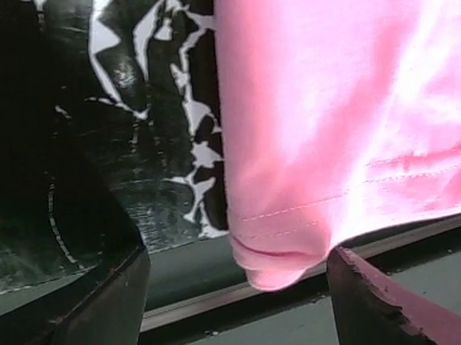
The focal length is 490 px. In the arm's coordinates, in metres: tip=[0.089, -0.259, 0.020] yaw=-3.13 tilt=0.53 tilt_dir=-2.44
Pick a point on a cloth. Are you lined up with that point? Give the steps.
Cloth: pixel (430, 54)
Going straight down, the gripper lands at: (232, 261)
Offset right in the image ≈ 0.068 m
Offset up in the image ≈ 0.056 m
Image right, in the arm's axes = (cos(yaw), sin(yaw)) = (cos(-3.13), sin(-3.13)) = (-1.000, -0.012)
Image up, in the arm's axes = (-sin(yaw), cos(yaw)) = (0.012, -1.000)
Move = offset right × image right + offset up × image up = 0.068 × (-1.000, -0.012) + 0.056 × (0.012, -1.000) = (-0.067, -0.057) m
Goal = tip + move = (0.089, -0.259) + (-0.067, -0.057) = (0.022, -0.316) m
Distance to move = √((-0.067)² + (-0.057)²) = 0.088 m
Lined up (within 0.02 m)? 0.088 ≥ 0.02, so no
